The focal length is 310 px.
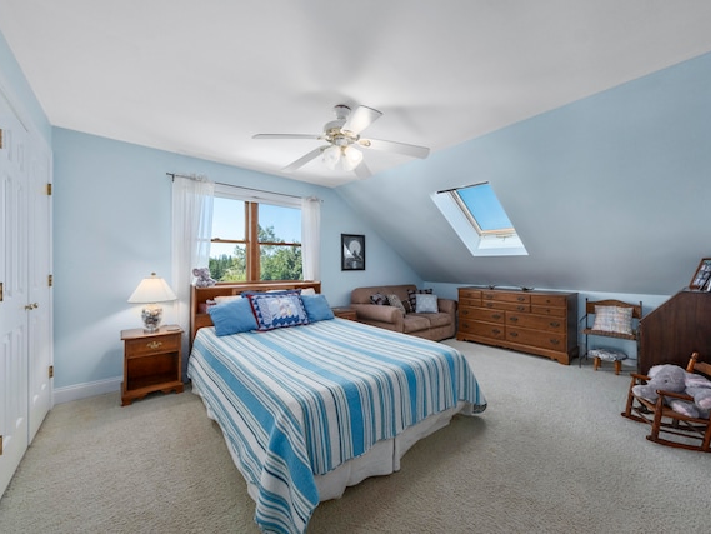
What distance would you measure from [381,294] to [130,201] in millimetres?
3557

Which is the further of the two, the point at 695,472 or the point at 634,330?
the point at 634,330

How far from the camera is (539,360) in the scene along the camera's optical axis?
4.06 meters

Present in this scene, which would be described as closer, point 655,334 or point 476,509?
point 476,509

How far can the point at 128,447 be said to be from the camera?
7.13 ft

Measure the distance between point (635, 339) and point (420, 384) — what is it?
3.24m

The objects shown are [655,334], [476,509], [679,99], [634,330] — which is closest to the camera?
[476,509]

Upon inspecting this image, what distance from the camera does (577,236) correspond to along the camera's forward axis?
3471 mm

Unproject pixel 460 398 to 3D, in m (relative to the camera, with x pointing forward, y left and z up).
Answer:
(2.39, -0.82, -1.02)

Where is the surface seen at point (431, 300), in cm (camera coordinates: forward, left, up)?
(525, -131, -58)

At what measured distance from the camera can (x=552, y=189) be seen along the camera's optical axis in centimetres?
312

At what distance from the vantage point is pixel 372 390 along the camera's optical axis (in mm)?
1804

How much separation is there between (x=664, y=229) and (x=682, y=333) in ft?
3.35

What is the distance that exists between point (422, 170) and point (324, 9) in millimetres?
2410

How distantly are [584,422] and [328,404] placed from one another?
2.24 meters

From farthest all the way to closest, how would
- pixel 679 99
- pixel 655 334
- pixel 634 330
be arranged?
1. pixel 634 330
2. pixel 655 334
3. pixel 679 99

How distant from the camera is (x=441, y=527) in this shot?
1.50 m

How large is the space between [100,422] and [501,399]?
3.50m

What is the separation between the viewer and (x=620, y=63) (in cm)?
187

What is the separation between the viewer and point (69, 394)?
2.89m

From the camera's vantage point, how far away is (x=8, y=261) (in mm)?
1773

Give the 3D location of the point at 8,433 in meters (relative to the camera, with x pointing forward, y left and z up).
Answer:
(1.75, 1.97, -0.94)

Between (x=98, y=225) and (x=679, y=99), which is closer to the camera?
(x=679, y=99)
